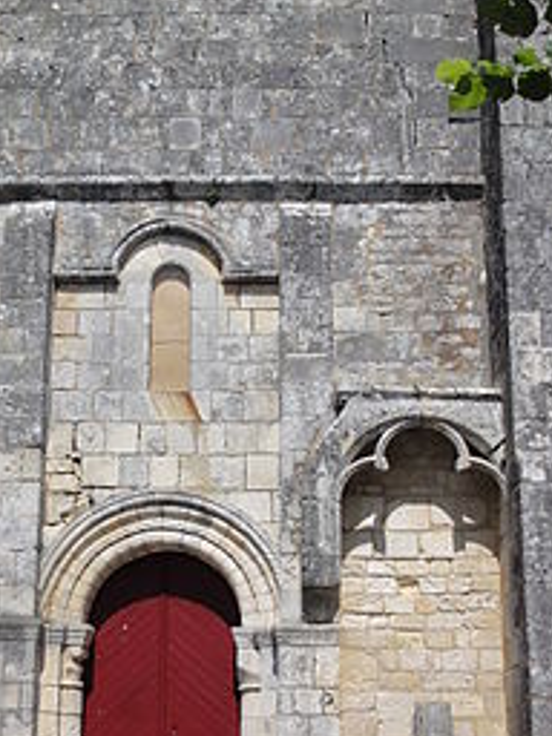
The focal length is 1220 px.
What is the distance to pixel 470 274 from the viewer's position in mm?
9857

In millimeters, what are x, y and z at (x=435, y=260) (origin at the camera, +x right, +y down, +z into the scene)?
(1277, -852, 9908)

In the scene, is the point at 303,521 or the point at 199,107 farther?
the point at 199,107

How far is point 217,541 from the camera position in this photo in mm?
9113

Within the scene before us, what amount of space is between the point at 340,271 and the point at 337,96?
1.55m

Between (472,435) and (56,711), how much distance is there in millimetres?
3663

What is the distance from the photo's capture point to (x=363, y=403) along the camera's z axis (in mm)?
9116

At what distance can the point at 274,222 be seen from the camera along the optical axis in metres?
10.0

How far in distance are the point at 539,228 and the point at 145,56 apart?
3683 millimetres

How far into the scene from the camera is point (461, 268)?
9883 mm

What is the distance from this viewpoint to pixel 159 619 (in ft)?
30.1

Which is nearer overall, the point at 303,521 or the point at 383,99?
the point at 303,521

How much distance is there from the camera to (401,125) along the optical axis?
10.3 metres

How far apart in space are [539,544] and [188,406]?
2934 millimetres

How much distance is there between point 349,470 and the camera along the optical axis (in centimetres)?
889

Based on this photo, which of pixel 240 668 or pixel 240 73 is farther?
pixel 240 73

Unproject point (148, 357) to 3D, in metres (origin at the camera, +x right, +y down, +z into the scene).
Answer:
(-1.02, -0.07, 9.70)

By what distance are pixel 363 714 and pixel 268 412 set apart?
2.41 metres

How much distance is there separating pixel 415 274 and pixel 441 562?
2.34 m

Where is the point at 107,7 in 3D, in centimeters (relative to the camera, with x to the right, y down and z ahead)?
(-144, -307, 1067)

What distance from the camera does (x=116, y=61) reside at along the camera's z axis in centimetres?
1050
